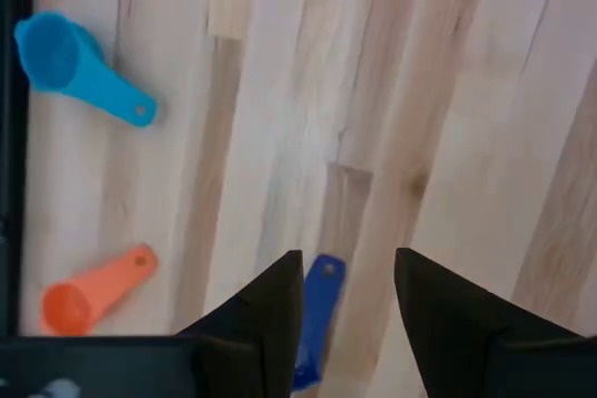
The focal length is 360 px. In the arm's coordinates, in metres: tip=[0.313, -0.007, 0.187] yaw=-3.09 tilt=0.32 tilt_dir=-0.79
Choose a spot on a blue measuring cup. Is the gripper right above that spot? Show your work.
Blue measuring cup: pixel (64, 66)
Going straight down, the gripper lands at: (378, 199)
Offset right in the picture ≈ -0.284 m
Offset up in the picture ≈ 0.120 m
Picture right, in the arm's axes = (cos(yaw), sin(yaw)) = (cos(-3.09), sin(-3.09)) = (-0.999, -0.052)
Picture up, in the arm's axes = (-sin(yaw), cos(yaw)) = (0.052, -0.999)
Move = offset right · picture right + offset up · picture up = -0.284 · (-0.999, -0.052) + 0.120 · (0.052, -0.999) = (0.290, -0.105) m
New position = tip + move = (0.313, -0.007) + (0.290, -0.105) = (0.603, -0.112) m
Length of the move = √(0.290² + (-0.105)²) = 0.308 m
Lined up (within 0.02 m)? 0.308 ≥ 0.02, so no
